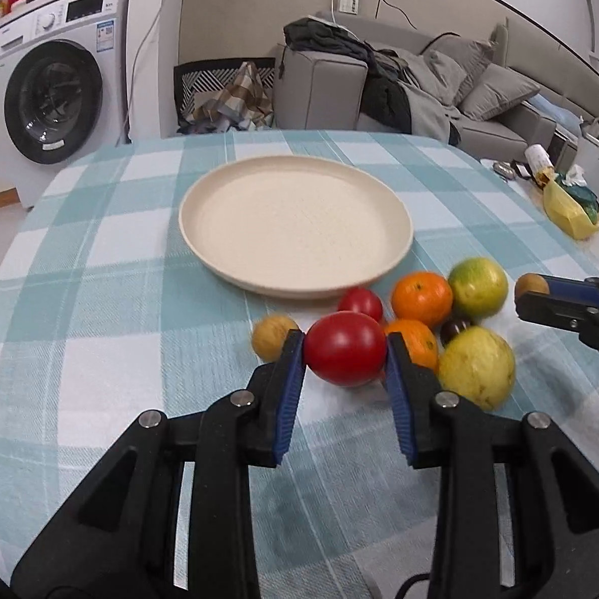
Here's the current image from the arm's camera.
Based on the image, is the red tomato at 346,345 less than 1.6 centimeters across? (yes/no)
No.

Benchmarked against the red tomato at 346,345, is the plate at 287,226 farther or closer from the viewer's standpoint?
Farther.

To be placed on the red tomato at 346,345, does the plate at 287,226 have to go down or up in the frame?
Down.

